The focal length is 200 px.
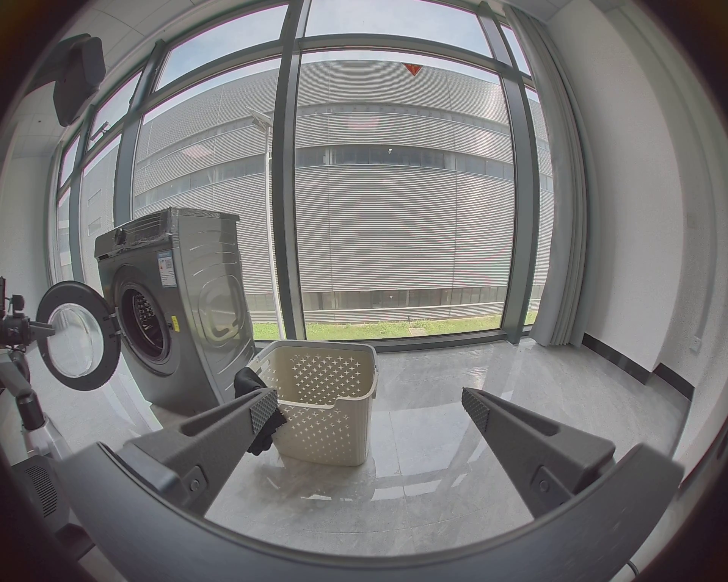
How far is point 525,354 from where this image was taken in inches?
40.52

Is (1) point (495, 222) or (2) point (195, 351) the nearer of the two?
(2) point (195, 351)

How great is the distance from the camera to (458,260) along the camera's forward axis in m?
1.144

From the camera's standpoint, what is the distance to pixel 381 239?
3.537 feet

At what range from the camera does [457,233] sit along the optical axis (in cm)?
109.6

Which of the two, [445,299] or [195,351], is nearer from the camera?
[195,351]

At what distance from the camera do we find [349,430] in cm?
44.8

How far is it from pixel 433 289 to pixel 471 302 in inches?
12.16

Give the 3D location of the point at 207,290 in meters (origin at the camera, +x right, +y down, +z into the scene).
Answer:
(-0.553, 0.000, 0.582)

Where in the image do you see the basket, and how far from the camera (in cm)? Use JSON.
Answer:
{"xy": [327, 379], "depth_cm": 69.0}

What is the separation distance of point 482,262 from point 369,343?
0.897m

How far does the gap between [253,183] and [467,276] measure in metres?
1.430

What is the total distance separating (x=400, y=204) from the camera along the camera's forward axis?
1.031m

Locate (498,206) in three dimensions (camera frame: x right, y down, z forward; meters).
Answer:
(0.868, -0.546, 1.065)

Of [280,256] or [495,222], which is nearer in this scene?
[280,256]

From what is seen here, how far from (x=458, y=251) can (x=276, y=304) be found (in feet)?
3.796

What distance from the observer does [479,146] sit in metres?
0.958

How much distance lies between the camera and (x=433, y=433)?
62.3 centimetres
